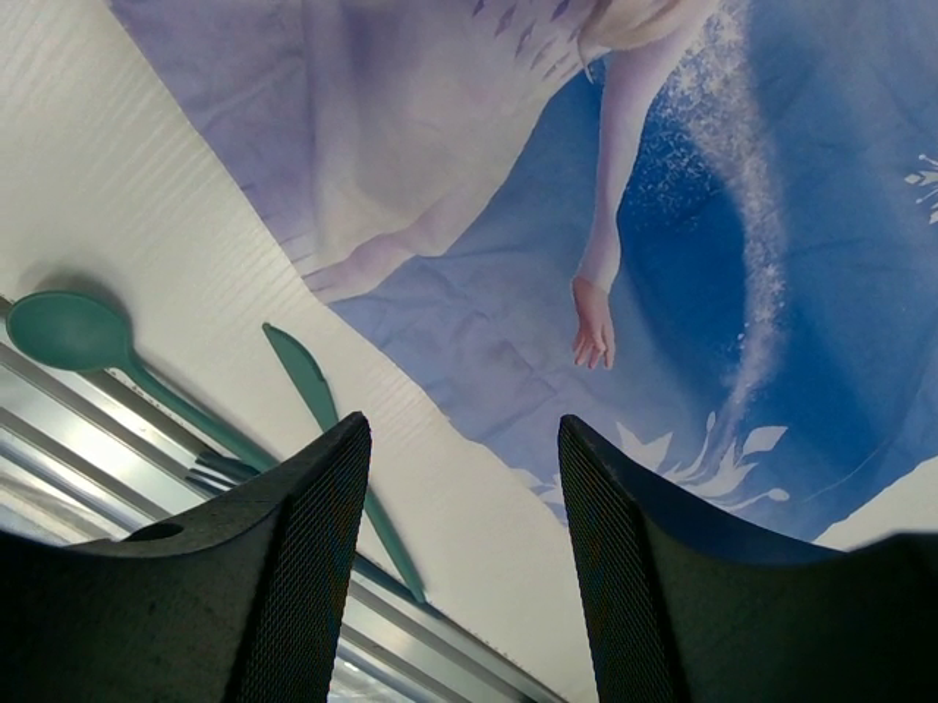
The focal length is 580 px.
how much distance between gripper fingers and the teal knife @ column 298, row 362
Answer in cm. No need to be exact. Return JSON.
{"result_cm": 14}
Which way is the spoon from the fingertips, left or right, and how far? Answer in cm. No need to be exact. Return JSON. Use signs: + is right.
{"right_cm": -17}
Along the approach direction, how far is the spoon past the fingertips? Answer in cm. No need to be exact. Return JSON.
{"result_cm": 8}
